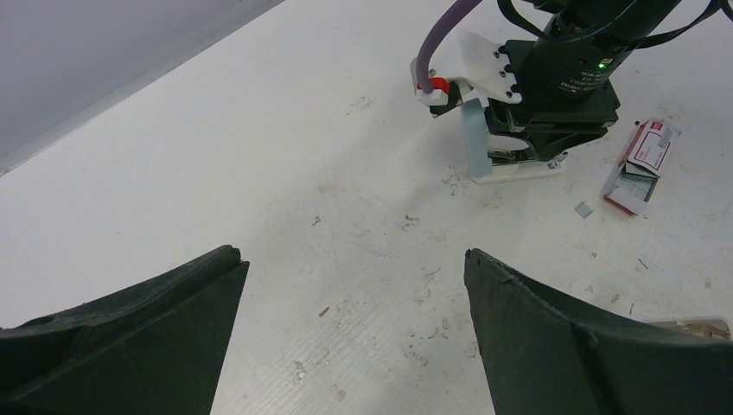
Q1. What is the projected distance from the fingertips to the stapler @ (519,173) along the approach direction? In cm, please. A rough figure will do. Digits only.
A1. 21

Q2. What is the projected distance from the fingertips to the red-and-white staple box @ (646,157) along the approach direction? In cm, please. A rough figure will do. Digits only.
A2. 22

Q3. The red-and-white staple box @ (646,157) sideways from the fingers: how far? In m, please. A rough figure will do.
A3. right: 0.31

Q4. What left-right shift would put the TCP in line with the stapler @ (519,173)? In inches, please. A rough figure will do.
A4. right: 7

